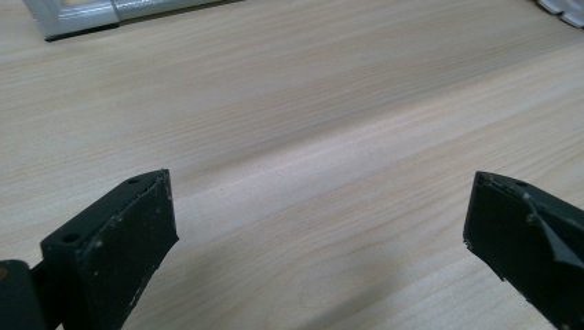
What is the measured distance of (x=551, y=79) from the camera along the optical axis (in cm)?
18.1

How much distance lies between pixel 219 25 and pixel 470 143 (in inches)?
5.90

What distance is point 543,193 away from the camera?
7.1 centimetres

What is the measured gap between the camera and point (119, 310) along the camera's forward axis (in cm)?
6.5

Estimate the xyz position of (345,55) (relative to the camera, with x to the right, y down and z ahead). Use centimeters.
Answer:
(3.0, -6.3, 17.0)

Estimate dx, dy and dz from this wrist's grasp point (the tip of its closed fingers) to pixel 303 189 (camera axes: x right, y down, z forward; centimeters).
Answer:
(-0.5, 0.3, 1.5)

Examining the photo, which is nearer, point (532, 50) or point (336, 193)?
point (336, 193)

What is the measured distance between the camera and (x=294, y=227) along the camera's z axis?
12.0 centimetres

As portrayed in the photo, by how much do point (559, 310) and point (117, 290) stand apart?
93 mm

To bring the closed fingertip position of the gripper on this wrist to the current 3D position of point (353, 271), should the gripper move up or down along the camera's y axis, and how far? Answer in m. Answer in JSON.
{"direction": "down", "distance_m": 0.033}

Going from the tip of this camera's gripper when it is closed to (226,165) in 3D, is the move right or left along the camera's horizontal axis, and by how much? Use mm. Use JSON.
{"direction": "left", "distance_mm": 38}

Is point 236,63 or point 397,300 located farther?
point 236,63

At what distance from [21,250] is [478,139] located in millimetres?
202

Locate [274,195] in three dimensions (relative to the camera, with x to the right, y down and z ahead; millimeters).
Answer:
(-7, 13, 125)

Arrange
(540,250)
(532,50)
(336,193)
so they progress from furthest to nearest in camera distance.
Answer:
(532,50)
(336,193)
(540,250)

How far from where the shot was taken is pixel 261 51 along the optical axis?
164mm

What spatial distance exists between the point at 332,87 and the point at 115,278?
12.9 cm

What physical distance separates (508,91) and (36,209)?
9.35 inches

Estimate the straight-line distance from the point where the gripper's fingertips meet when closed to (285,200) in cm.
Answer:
1.8

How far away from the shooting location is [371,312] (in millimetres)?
108

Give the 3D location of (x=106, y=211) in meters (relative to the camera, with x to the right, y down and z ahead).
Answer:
(-0.041, 0.010, 0.066)

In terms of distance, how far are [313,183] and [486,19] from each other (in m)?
0.179

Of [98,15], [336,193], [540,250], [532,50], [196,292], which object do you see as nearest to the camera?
[540,250]

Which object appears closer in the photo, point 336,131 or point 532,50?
point 336,131

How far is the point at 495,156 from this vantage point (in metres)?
0.148

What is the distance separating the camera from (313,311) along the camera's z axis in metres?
0.106

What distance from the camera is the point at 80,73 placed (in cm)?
14.4
